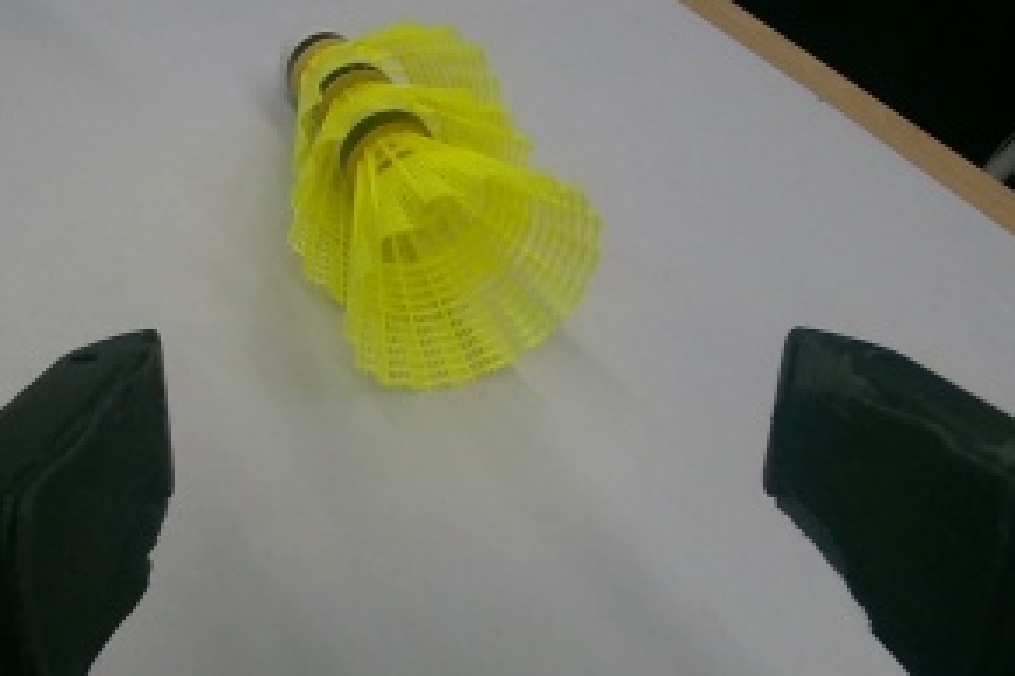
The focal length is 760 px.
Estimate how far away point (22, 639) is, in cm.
6.2
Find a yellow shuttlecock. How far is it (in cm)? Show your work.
Location: (442, 236)
Edge pixels: (353, 66), (513, 354)
Apparent size = √((513 - 353)² + (354 - 66)²) = 329 px
True size ≈ 9.0 cm
Distance = focal length × true size / apparent size = 760 × 9.0 / 329 = 20.8 cm
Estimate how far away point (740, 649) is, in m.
0.170
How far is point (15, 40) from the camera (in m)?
0.248
